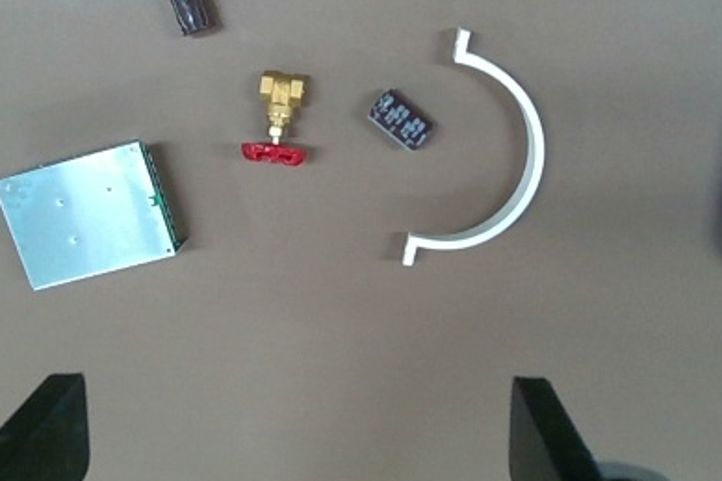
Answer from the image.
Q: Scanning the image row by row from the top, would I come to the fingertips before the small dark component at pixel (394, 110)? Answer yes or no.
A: no
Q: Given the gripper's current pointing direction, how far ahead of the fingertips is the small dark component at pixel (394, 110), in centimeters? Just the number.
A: 41
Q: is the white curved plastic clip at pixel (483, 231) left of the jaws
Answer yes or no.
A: no
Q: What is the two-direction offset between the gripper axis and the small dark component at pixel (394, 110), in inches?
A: 2 to the right; 2 up
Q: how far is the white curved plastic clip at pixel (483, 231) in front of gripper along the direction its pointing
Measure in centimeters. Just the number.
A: 42
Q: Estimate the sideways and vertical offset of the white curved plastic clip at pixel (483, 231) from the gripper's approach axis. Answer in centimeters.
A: 12 to the right; 5 down
